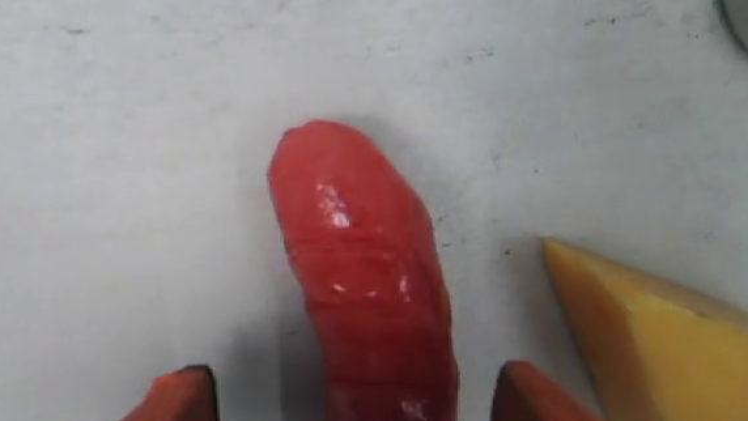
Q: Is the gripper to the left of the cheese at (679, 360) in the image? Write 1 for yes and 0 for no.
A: 1
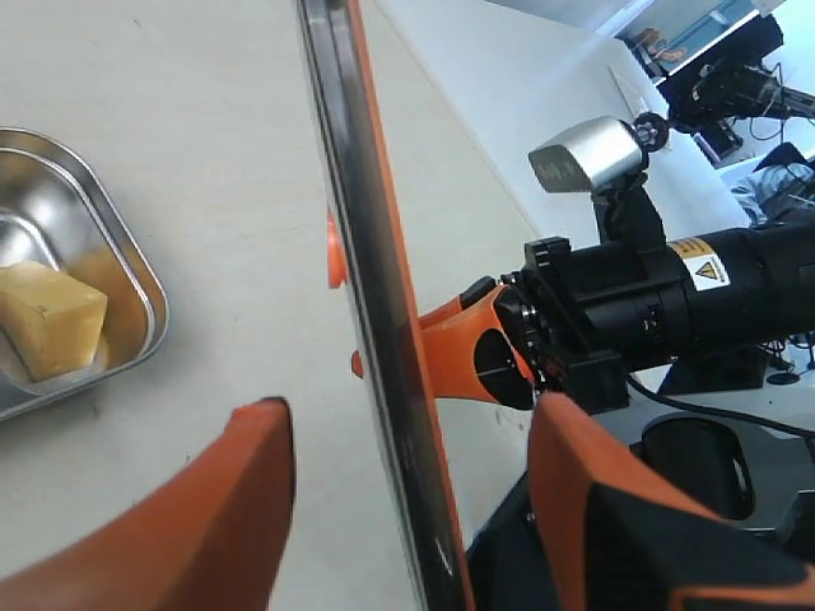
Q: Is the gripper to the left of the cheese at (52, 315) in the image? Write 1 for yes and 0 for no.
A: 0
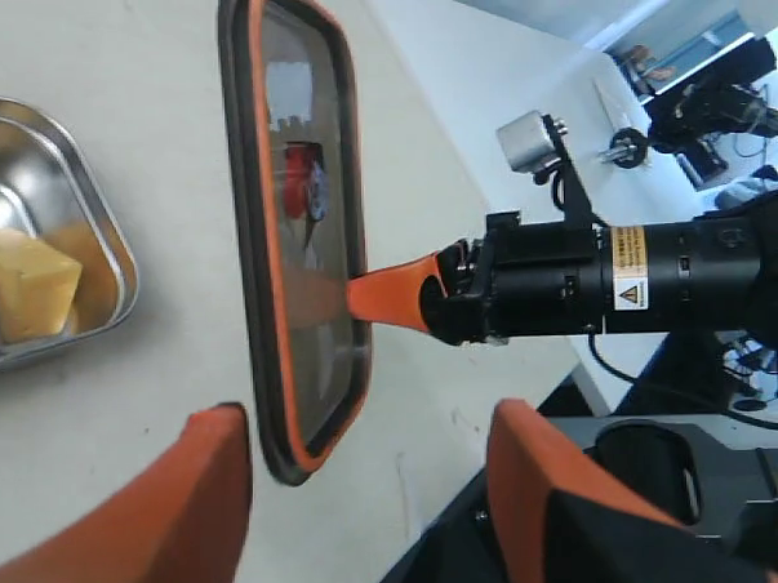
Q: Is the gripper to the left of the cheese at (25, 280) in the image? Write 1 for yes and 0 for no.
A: 0
